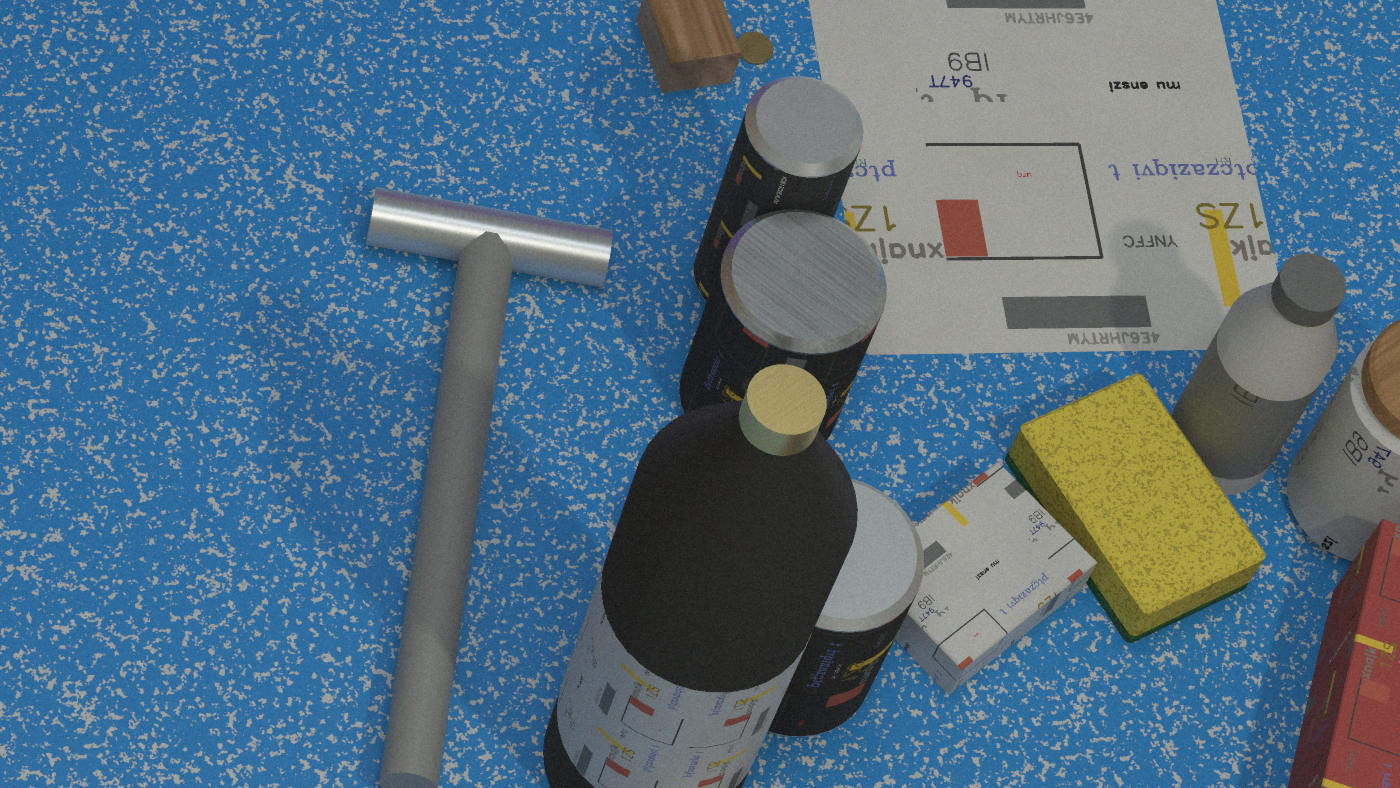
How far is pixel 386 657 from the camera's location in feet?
5.799

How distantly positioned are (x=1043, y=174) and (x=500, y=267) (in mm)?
283

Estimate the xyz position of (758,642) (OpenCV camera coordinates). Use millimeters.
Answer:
(23, 96, 1578)

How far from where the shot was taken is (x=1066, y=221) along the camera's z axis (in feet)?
6.400

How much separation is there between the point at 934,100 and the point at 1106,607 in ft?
0.922

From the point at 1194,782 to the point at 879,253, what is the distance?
0.296 m

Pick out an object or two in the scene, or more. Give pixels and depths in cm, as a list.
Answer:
- bottle (706,594): 154.7 cm
- box (987,577): 181.2 cm

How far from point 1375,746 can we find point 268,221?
55.2cm

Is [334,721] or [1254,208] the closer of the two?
[334,721]

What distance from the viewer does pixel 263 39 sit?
1919 mm

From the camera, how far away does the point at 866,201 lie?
1.935 m

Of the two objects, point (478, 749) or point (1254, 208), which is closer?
point (478, 749)

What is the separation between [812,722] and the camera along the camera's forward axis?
1768 millimetres

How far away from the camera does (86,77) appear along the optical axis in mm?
1890

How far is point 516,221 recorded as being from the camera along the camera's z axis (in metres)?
1.862

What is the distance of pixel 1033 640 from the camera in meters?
1.831

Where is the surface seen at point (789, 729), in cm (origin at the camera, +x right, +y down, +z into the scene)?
(3.9, 14.6, 177.3)

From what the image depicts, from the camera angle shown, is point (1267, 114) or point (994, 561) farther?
point (1267, 114)
